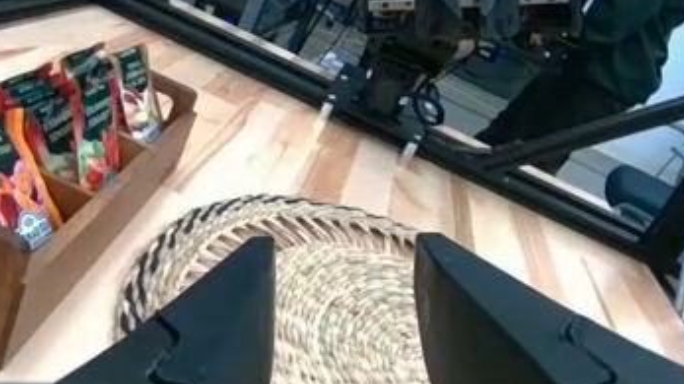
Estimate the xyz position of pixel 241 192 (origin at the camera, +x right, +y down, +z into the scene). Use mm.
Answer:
(-78, 0, 488)

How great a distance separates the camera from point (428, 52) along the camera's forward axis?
694mm

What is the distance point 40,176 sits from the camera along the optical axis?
309mm

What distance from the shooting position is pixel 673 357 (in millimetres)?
565

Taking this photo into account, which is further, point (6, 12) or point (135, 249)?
point (6, 12)

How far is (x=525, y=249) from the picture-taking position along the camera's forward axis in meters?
0.630

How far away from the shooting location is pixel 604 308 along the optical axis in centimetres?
59.1

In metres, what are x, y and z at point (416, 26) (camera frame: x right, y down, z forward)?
(0.064, -0.144, 0.556)

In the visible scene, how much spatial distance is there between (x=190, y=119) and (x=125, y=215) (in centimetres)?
9.6

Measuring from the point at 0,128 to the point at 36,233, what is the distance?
5.3 centimetres

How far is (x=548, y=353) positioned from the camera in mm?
68

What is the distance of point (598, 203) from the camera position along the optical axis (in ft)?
2.765

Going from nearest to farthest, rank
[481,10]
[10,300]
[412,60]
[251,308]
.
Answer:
1. [251,308]
2. [10,300]
3. [481,10]
4. [412,60]

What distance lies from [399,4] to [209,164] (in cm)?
22.8

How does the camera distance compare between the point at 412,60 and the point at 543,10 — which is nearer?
the point at 543,10

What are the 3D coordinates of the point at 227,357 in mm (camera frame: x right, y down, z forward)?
(-12, 17, 67)

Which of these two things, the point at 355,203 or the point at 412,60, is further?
the point at 412,60

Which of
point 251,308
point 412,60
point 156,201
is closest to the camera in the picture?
point 251,308

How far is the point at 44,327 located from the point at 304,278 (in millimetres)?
170

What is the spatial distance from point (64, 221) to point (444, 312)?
276mm

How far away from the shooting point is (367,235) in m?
0.506

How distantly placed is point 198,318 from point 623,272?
697 mm

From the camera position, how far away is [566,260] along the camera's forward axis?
0.655m
